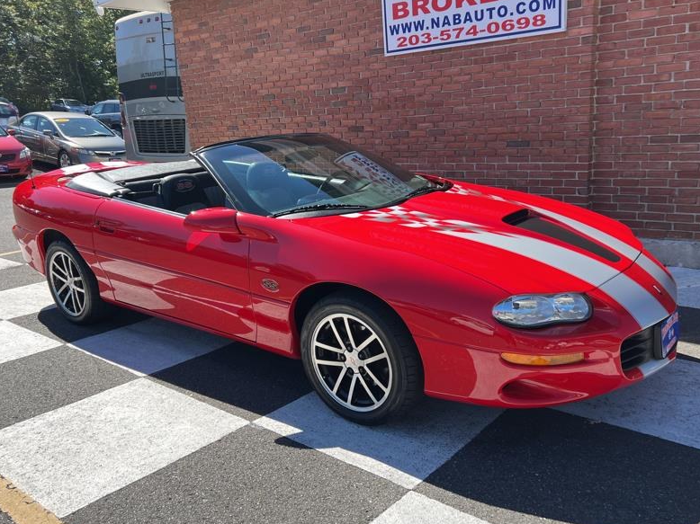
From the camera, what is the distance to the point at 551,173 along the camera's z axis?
6.52m

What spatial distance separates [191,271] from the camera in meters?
3.92

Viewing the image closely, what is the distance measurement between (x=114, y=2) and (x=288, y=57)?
337 cm

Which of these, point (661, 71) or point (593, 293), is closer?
point (593, 293)

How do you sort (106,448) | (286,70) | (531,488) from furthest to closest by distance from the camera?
1. (286,70)
2. (106,448)
3. (531,488)

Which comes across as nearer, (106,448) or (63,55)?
(106,448)

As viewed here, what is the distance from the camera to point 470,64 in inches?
270

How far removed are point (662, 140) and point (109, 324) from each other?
4940 mm

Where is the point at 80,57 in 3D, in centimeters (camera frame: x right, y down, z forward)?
(-1428, -1082, 3568)

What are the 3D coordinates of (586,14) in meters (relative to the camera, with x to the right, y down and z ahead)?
(2.12, -2.22, 5.98)

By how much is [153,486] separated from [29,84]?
3772 centimetres

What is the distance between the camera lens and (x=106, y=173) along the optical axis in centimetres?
508

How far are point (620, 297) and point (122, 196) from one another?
10.9ft

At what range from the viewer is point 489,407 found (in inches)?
138

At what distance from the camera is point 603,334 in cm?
287

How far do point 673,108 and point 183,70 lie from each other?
6.88 metres

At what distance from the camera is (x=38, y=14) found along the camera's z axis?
35282 mm

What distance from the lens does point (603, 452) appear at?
2.97 m

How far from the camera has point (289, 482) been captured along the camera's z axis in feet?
9.48

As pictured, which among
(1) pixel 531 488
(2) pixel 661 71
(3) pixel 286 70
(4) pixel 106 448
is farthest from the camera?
(3) pixel 286 70

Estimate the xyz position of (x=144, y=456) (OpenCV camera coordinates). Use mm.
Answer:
(-978, 925, 3162)

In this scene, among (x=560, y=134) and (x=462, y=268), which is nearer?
(x=462, y=268)

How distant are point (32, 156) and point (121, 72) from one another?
222 inches
